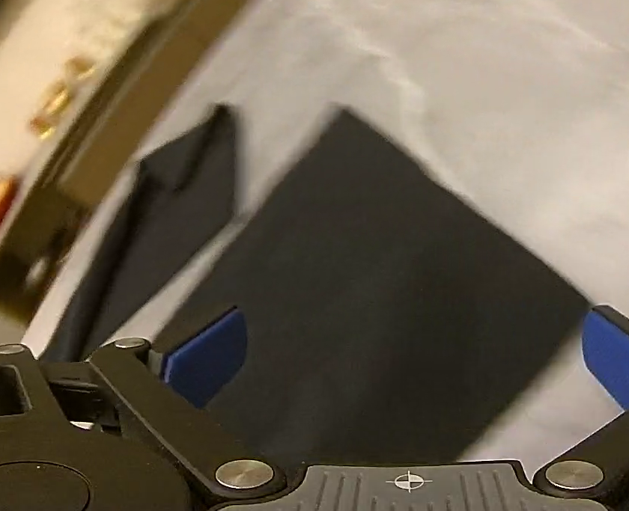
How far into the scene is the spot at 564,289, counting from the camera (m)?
0.170 metres
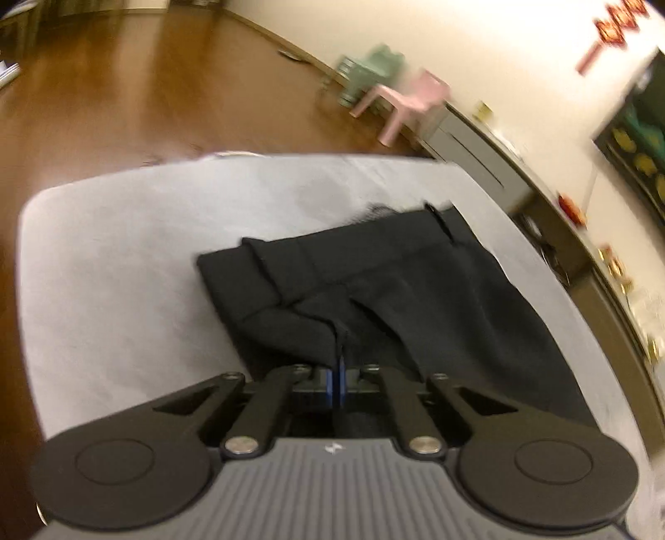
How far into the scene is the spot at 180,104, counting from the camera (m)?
1.222 metres
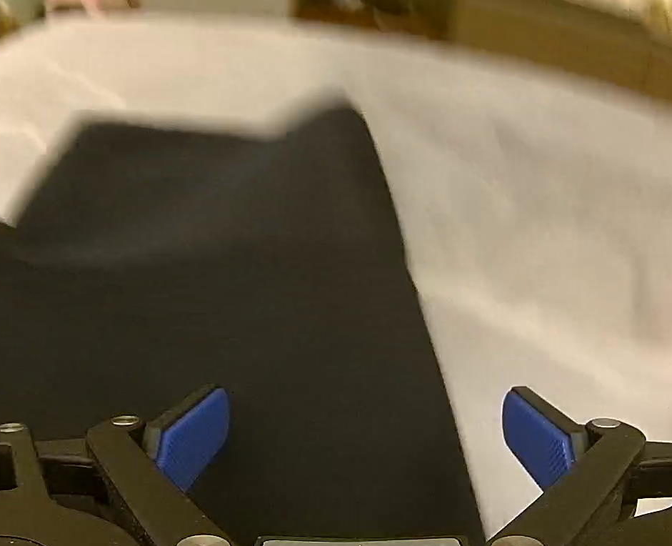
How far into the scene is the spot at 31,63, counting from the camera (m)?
0.526 metres
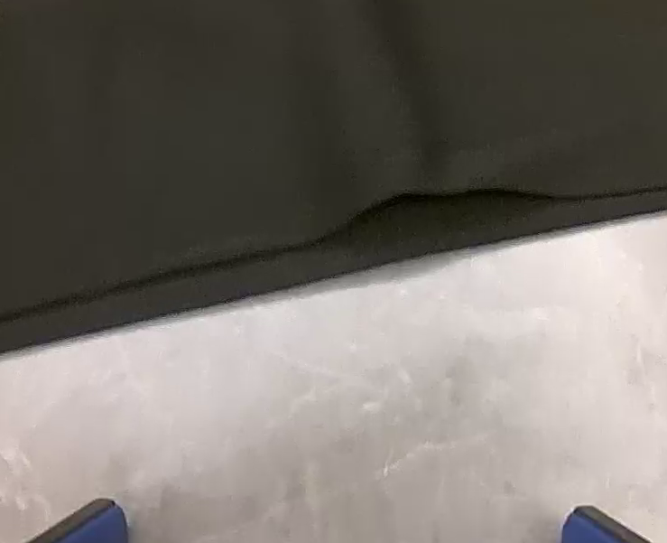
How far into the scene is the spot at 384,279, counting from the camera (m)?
0.179 metres
